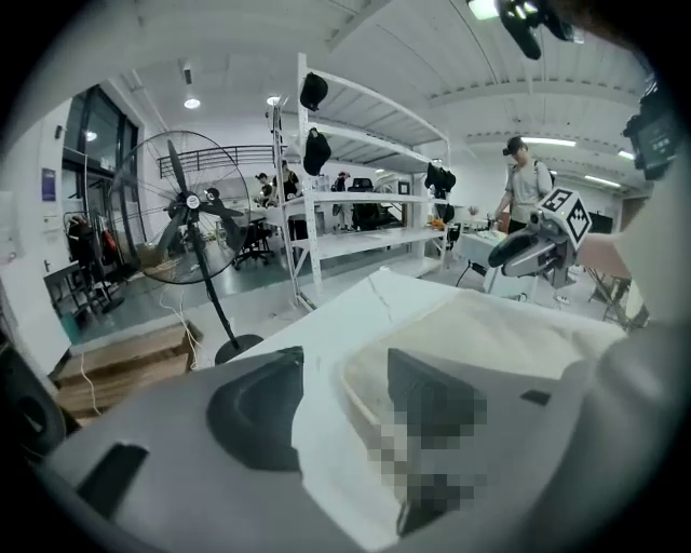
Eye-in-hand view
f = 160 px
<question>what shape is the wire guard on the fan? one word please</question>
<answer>round</answer>
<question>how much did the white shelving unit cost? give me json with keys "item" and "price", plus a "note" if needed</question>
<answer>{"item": "white shelving unit", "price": null, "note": "can't tell the price from a photo"}</answer>
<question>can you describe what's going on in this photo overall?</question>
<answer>it's a fisheye view of a bright indoor workspace, with a white table and a pale cloth on it up close. behind that there's a big black standing fan, a white metal shelving unit with a few dark items hanging off it, and several people further back. one person on the right is standing and wearing a dark cap.</answer>
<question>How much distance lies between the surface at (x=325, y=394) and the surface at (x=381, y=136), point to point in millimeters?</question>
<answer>2428mm</answer>
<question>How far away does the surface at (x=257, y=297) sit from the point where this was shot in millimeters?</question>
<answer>1410mm</answer>
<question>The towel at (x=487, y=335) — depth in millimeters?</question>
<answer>203mm</answer>
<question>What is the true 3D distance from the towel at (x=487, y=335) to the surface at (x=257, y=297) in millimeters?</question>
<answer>1600mm</answer>
